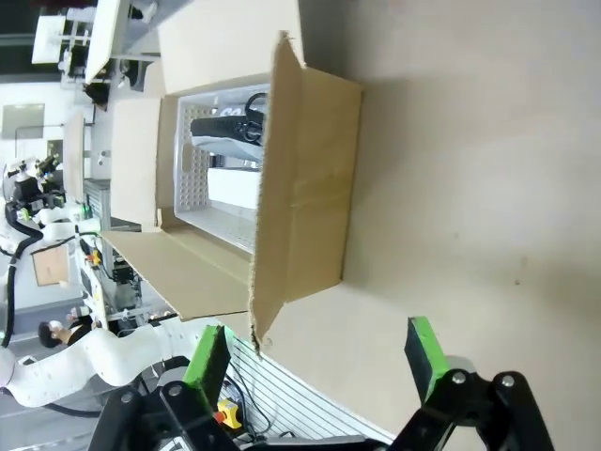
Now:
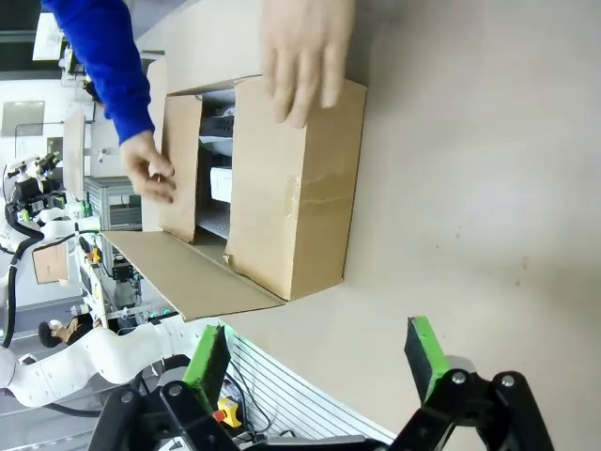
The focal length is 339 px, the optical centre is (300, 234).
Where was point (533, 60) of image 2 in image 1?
[531, 57]
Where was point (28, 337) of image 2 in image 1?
[28, 339]
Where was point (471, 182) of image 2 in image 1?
[470, 181]
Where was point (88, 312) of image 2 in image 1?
[89, 314]
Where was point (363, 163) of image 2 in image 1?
[361, 162]
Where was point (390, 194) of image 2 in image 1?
[387, 194]
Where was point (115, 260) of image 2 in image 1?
[116, 262]
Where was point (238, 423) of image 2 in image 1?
[239, 424]
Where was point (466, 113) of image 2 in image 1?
[463, 111]
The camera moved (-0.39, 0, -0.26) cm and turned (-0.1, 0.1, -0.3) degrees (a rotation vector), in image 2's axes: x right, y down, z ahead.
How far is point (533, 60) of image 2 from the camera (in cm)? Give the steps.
Match in image 1: (531, 57)
Lens distortion: too large to triangulate
Estimated depth ≈ 23.5 cm
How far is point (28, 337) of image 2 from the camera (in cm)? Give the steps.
Match in image 1: (28, 339)
Lens distortion: too large to triangulate
Estimated depth ≈ 369.8 cm
